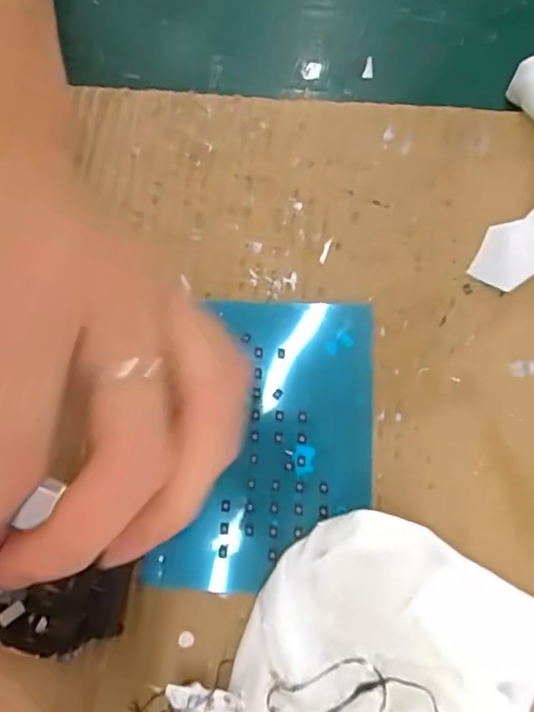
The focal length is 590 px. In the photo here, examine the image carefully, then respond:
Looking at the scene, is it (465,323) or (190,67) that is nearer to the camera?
(465,323)

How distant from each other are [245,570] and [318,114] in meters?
0.179

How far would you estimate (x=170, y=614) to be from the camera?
0.215 metres

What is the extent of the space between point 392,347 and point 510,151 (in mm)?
95

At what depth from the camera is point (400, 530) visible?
205mm

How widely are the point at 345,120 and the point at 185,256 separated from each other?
3.47 inches

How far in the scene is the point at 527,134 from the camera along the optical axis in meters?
0.235

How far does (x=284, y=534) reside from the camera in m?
0.217

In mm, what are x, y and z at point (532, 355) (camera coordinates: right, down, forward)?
(99, -3, 224)

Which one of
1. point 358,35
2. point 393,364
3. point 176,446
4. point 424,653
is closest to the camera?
point 176,446

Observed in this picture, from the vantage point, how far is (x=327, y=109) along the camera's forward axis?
0.241m

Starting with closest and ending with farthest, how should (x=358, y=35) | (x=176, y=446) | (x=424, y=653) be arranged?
1. (x=176, y=446)
2. (x=424, y=653)
3. (x=358, y=35)

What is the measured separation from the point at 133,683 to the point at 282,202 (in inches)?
7.06

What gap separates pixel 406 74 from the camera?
0.843ft

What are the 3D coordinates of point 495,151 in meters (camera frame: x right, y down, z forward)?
(0.093, -0.085, 0.235)

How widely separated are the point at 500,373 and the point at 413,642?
9.6 cm

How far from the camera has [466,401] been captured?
0.730 ft

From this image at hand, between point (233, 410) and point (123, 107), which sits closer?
point (233, 410)

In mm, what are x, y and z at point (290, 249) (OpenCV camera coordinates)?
(9, -44, 233)

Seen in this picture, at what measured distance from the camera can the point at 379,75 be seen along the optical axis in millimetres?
256

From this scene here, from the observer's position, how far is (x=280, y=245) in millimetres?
233
